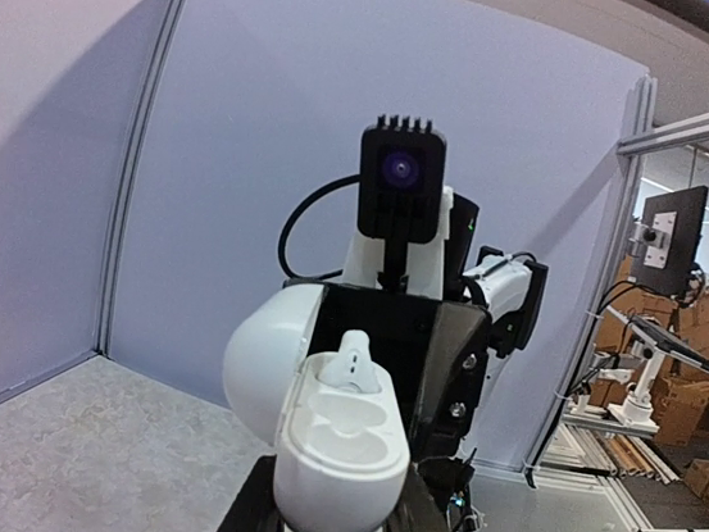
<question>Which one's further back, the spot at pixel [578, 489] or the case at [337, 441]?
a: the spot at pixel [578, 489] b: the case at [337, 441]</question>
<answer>a: the spot at pixel [578, 489]</answer>
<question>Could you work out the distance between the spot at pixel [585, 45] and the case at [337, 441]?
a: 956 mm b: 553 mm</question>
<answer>a: 956 mm</answer>
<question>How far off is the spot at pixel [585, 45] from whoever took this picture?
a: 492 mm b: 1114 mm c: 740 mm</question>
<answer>c: 740 mm</answer>
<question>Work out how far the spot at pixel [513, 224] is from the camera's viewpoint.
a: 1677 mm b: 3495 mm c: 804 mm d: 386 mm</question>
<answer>c: 804 mm</answer>
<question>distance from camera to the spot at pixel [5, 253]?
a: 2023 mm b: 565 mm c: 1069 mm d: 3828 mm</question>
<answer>b: 565 mm</answer>
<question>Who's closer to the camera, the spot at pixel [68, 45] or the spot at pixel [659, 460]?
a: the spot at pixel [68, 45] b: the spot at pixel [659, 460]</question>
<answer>a: the spot at pixel [68, 45]</answer>
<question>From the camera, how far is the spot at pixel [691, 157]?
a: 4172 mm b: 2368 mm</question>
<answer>b: 2368 mm</answer>
